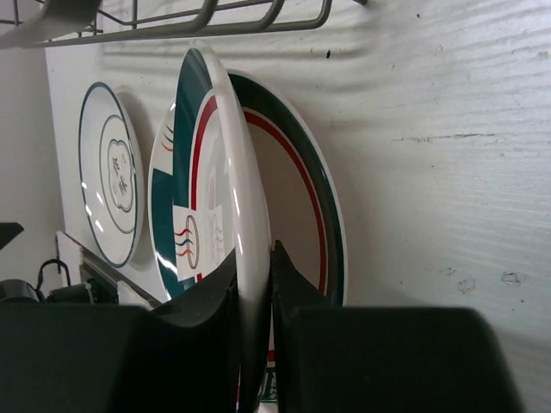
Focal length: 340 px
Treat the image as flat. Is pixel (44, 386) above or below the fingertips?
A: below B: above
A
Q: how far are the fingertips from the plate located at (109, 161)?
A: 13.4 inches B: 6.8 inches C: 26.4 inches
A
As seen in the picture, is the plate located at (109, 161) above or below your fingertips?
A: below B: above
B
